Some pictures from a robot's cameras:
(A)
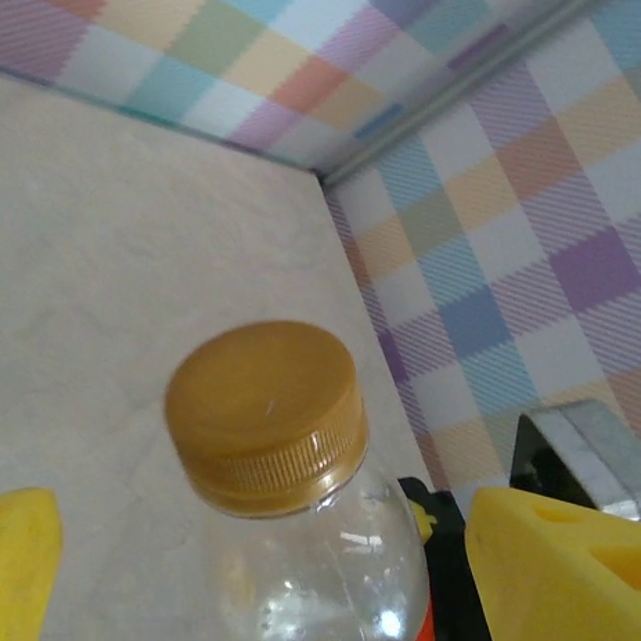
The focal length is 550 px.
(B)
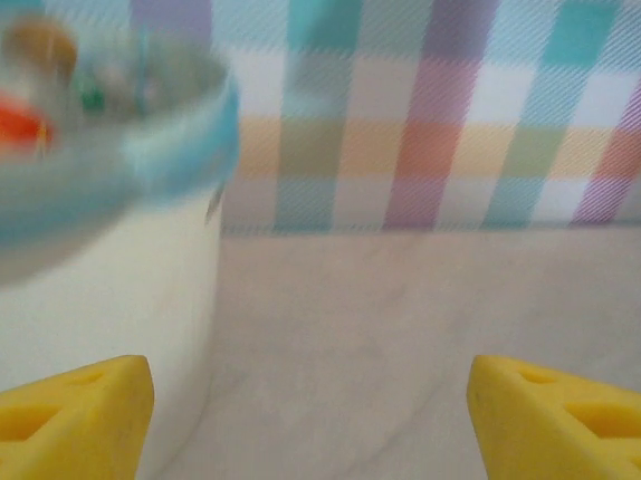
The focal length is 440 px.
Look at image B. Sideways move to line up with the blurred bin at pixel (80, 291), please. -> 10.3 centimetres left
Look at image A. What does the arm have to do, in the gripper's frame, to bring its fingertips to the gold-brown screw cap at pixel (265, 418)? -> 0.0 centimetres right, then 1.2 centimetres up, then 1.2 centimetres forward
